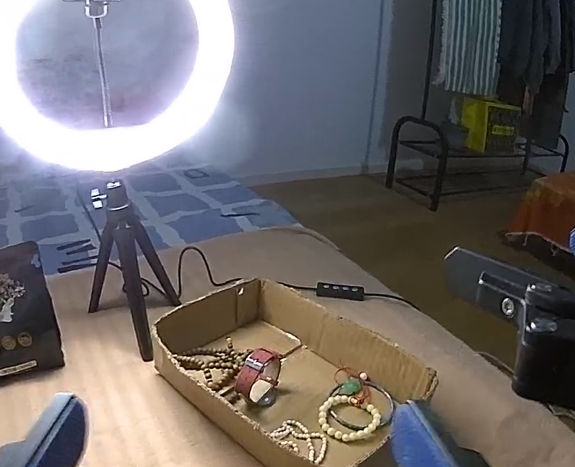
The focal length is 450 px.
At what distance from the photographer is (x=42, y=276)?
42.5cm

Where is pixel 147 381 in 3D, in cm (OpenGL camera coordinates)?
(-15.2, -16.1, -45.1)

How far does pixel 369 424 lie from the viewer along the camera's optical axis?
0.401 metres

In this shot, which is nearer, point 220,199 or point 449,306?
point 220,199

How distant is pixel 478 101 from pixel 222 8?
2.060 meters

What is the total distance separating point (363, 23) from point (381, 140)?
662 mm

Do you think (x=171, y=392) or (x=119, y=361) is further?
(x=119, y=361)

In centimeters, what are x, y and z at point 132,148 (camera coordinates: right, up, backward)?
(-16.0, 9.2, -44.5)

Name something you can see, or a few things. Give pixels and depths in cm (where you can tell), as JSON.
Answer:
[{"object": "red-strap watch", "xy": [257, 372], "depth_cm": 40.5}, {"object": "small tripod", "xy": [132, 277], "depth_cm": 48.7}, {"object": "shallow cardboard tray", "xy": [407, 365], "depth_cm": 43.3}, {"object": "white bead necklace", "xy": [303, 436]}, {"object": "cream bead bracelet", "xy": [348, 415]}]

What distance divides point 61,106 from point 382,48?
1.715 m

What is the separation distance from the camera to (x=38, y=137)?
1.278 feet

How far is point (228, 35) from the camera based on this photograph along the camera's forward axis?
427 mm

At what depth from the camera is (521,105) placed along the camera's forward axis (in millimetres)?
2305

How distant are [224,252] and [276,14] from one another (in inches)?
58.25

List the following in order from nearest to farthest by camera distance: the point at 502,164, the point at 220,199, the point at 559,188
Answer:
1. the point at 220,199
2. the point at 559,188
3. the point at 502,164

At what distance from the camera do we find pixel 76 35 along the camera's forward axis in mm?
1349

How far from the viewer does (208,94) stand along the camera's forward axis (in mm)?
446

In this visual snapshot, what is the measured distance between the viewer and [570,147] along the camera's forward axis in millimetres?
2829
